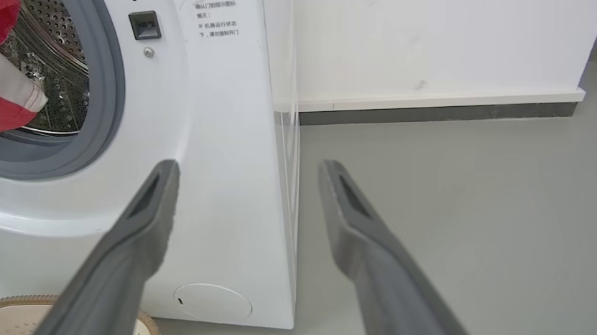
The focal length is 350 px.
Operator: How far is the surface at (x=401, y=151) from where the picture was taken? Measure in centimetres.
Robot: ~90.4 centimetres
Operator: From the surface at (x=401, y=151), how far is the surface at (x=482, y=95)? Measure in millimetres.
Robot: ~245 millimetres
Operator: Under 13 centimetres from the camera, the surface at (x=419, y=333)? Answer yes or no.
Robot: yes
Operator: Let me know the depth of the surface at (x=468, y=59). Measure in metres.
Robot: ~0.877 metres
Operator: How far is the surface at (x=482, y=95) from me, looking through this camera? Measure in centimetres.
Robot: ~92.8 centimetres
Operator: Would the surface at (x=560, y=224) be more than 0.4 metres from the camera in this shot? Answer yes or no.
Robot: yes
